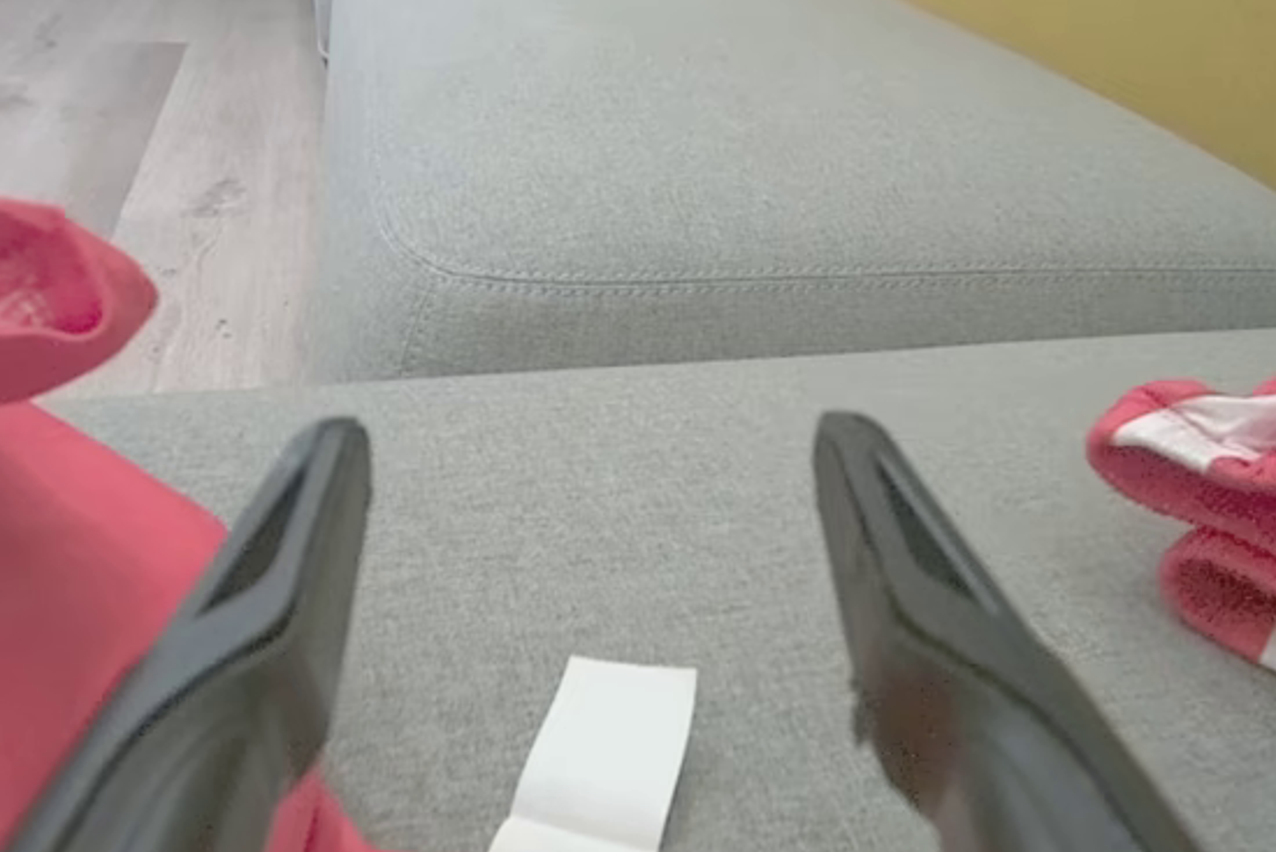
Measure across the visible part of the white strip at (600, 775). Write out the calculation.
True size ≈ 2.5 cm
Endpoints: (530, 751), (672, 801)
Size in pixels = √((672 - 530)² + (801 - 751)²) = 151 px
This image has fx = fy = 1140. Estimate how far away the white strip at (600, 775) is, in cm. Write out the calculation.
Distance from the camera = focal length · true size / size in pixels = 1140 · 2.5 / 151 = 18.9 cm
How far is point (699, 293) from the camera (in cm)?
51.9
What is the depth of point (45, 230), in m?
0.132
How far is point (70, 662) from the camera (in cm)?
14.3
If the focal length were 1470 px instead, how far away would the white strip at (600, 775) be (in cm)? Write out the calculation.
Distance from the camera = focal length · true size / size in pixels = 1470 · 2.5 / 151 = 24.3 cm
